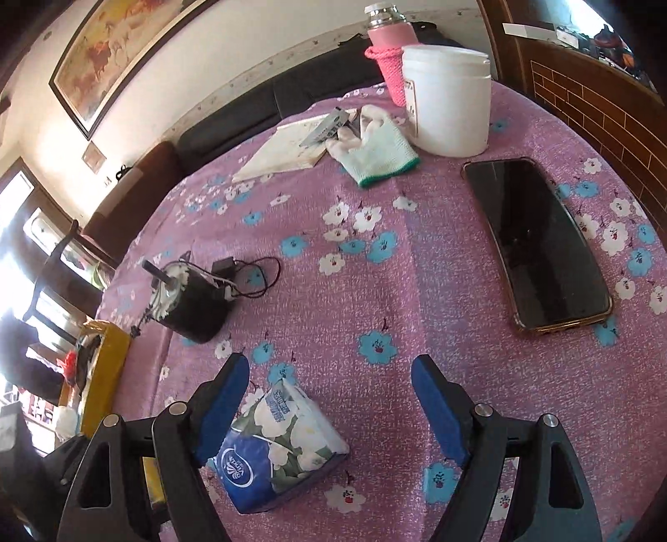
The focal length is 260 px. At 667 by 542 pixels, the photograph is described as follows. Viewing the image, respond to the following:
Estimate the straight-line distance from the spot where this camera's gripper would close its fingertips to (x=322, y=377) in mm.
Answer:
27

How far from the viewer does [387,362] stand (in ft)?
0.452

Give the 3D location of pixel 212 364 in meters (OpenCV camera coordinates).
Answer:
(-0.098, 0.064, 0.191)

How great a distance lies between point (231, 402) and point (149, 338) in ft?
0.830

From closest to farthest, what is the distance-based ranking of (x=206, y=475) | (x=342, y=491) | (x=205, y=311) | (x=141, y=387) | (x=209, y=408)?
1. (x=209, y=408)
2. (x=342, y=491)
3. (x=206, y=475)
4. (x=205, y=311)
5. (x=141, y=387)

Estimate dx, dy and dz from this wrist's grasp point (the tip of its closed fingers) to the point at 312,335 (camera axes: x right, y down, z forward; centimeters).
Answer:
(-1.3, -0.4, 3.9)

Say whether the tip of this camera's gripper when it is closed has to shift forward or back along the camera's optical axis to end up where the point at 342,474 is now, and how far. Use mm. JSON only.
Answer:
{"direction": "back", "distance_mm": 19}

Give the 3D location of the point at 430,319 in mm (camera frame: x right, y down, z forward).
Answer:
(58, 19, 139)

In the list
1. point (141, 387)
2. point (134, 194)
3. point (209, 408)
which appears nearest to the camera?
point (209, 408)

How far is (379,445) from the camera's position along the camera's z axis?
113 millimetres

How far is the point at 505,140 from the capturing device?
0.180 meters

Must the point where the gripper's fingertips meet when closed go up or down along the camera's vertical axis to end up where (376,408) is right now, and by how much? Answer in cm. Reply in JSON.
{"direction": "down", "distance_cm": 2.9}

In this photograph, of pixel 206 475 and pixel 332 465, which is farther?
pixel 206 475

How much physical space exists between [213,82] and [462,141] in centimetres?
175.3

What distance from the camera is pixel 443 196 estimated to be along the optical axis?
184 mm

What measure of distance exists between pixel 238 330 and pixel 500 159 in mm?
274

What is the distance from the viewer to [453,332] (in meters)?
0.130

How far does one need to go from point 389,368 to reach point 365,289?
2.24 inches

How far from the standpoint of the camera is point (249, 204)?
31.7 cm

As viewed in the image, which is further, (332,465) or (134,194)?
(134,194)

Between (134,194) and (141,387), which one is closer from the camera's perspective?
(141,387)

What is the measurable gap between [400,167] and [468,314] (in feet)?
0.468

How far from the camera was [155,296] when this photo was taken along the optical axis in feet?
0.630

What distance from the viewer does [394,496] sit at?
9.3 cm

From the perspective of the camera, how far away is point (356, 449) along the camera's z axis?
0.380 feet

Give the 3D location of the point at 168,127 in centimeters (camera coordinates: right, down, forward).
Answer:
(-121.2, -120.0, 135.7)

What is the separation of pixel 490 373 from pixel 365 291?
9.5 centimetres
